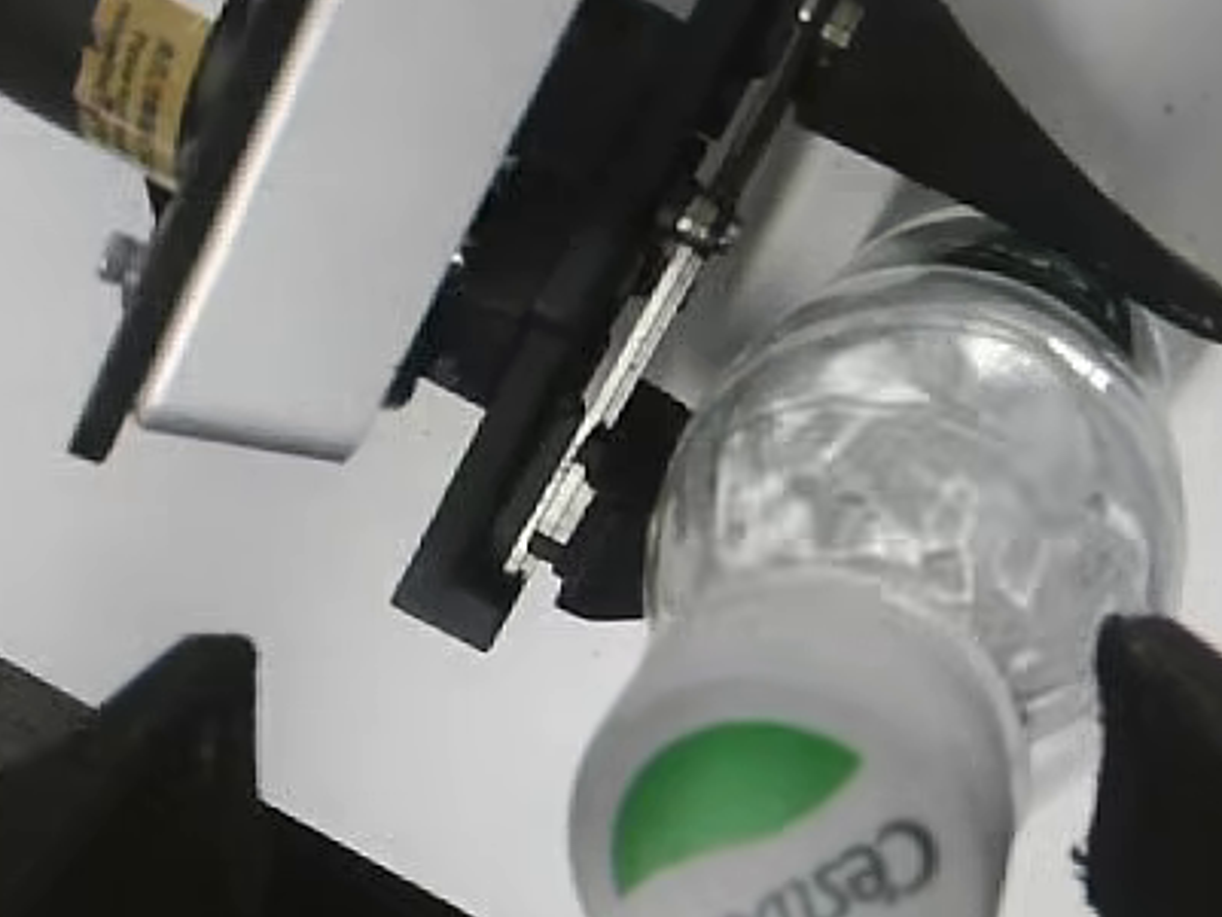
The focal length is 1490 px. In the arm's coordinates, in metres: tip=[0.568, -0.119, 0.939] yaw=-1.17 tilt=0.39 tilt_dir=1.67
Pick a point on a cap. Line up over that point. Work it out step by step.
Cap: at (778, 860)
Where the gripper would land: (678, 748)
Offset right in the image ~ 0.014 m
Offset up in the image ~ 0.005 m (measured parallel to the ground, though from here the point appears below the landing spot)
Image right, in the arm's axes = (cos(yaw), sin(yaw)) = (cos(-1.17), sin(-1.17)) = (0.390, -0.921)
Image up, in the arm's axes = (-sin(yaw), cos(yaw)) = (0.921, 0.390)
Move = offset right * image right + offset up * image up = 0.014 * (0.390, -0.921) + 0.005 * (0.921, 0.390) = (0.010, -0.011) m
New position = tip + move = (0.568, -0.119) + (0.010, -0.011) = (0.578, -0.130) m
Length of the move = sqrt(0.010**2 + (-0.011)**2) = 0.015 m
Lined up already (within 0.02 m)? 0.015 < 0.02, so yes
